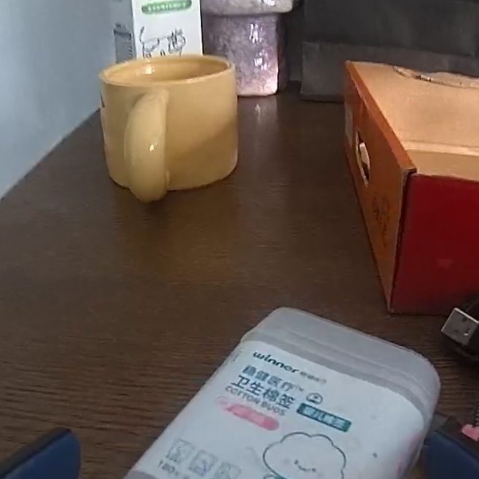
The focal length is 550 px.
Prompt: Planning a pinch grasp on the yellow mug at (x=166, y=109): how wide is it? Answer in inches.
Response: 4 inches

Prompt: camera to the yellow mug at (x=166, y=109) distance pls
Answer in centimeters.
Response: 31 centimeters

